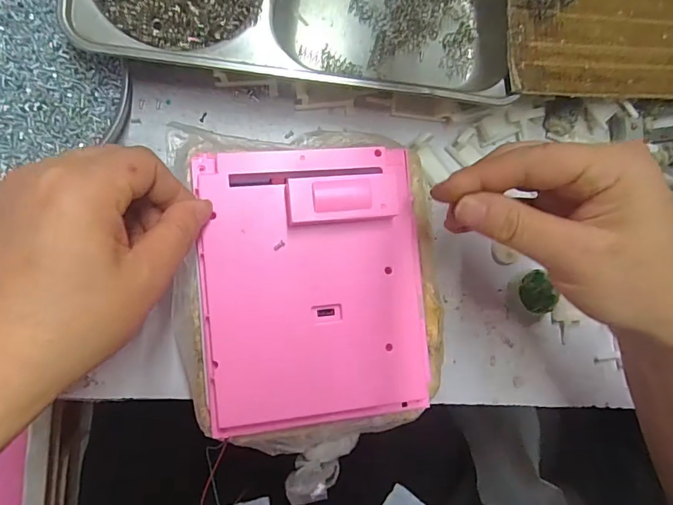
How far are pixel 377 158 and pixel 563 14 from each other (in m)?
0.167

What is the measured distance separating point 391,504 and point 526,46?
348 mm

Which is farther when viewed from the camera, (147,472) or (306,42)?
(147,472)

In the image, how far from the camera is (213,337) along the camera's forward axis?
24.8 centimetres

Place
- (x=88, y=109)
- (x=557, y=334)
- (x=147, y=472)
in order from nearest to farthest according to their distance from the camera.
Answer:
(x=88, y=109), (x=557, y=334), (x=147, y=472)

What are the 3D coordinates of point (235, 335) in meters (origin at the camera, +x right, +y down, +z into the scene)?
(-0.056, 0.046, 0.250)

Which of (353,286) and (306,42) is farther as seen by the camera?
(306,42)

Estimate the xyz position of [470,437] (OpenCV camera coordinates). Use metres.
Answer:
(0.244, 0.337, 0.825)

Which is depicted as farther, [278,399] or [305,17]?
[305,17]

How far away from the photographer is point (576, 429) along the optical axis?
0.791 metres

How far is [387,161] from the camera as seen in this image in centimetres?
26.8

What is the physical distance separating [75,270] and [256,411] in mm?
126

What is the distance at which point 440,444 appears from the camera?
1.371 feet

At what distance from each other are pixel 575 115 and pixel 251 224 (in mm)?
250

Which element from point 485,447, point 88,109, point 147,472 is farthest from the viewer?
point 485,447

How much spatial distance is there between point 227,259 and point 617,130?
310mm

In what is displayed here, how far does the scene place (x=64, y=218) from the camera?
0.552 feet

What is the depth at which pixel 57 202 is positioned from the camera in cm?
16.9

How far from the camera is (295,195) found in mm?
242

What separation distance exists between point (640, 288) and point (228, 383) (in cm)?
20.3

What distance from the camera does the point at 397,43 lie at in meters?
0.319

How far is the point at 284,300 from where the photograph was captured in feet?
0.837

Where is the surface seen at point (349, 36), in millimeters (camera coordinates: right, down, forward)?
(9, -151, 315)
